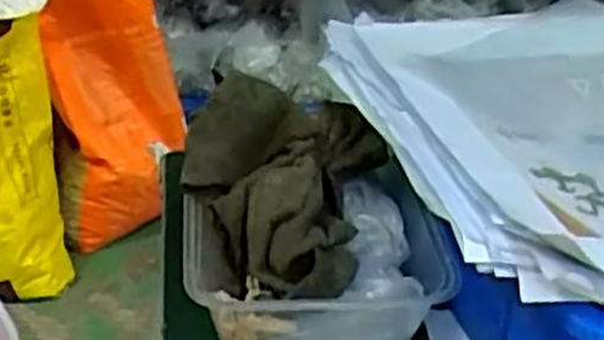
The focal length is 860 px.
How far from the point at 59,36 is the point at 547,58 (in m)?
1.612

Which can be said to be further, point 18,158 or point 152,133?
point 152,133

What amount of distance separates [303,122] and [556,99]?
0.400ft

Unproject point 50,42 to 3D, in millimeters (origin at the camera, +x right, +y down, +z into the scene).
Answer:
(-564, -285, 1889)

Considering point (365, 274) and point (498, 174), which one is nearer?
point (498, 174)

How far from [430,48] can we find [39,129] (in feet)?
4.743

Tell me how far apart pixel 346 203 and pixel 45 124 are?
4.836 ft

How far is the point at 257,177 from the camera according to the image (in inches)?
15.15

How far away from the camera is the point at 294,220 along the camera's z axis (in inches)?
14.11

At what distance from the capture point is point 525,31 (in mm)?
438

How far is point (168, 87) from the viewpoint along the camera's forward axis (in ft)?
6.212

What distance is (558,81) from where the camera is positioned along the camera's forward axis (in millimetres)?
397

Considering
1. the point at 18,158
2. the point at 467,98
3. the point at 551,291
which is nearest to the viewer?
the point at 551,291

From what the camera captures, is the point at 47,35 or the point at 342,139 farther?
the point at 47,35

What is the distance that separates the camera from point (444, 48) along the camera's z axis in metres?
0.420

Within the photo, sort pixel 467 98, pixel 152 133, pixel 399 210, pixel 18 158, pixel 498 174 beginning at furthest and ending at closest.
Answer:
1. pixel 152 133
2. pixel 18 158
3. pixel 399 210
4. pixel 467 98
5. pixel 498 174

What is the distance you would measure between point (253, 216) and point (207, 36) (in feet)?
7.555

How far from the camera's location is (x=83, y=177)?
178.7cm

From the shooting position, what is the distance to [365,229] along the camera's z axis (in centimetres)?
38.4

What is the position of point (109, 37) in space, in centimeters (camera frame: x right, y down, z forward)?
(-41.5, -28.4, 182.1)

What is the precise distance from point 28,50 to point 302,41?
0.930 metres

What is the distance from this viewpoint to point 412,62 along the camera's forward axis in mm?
408

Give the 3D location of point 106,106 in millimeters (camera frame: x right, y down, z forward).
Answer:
(-438, -142, 1900)
